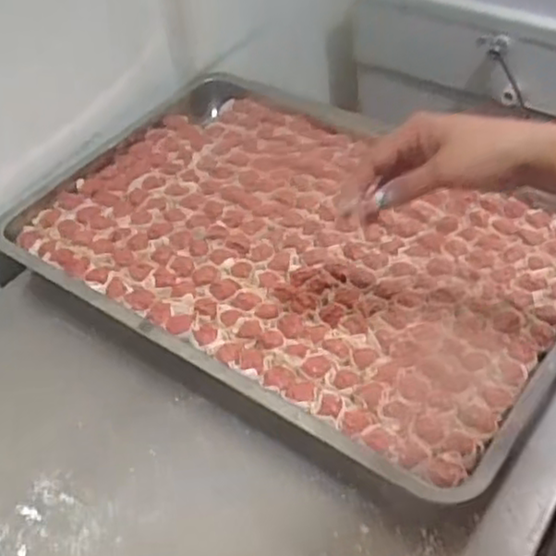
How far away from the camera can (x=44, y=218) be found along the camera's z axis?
821 millimetres

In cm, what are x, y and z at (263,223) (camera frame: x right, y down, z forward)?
(-1.6, -5.9, 79.4)

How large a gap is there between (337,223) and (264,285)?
0.368ft

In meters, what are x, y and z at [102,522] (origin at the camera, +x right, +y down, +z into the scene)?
(-0.151, 0.210, 0.597)

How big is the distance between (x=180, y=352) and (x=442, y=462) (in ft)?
0.825

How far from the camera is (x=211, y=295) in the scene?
2.375 ft

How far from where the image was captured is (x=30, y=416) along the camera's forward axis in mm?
680

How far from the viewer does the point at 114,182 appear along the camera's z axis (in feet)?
2.817

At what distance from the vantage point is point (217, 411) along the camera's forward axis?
0.658 meters

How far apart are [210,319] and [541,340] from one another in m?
0.316

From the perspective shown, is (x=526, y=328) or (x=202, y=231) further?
(x=202, y=231)

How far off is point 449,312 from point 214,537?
30.2 centimetres

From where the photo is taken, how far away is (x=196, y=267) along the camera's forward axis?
0.751m

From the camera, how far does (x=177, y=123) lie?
0.934 metres

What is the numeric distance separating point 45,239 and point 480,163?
1.668ft

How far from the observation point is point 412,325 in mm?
667

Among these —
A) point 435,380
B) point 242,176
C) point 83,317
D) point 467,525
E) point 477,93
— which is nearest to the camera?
point 467,525

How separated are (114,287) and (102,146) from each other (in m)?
0.248

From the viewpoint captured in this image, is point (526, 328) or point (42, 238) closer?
point (526, 328)

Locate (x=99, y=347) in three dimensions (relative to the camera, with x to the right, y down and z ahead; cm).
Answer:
(-18.5, 7.3, 73.5)

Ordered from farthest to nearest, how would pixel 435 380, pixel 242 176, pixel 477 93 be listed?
pixel 477 93
pixel 242 176
pixel 435 380

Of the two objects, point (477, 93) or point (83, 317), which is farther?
point (477, 93)

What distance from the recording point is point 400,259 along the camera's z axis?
0.732 m
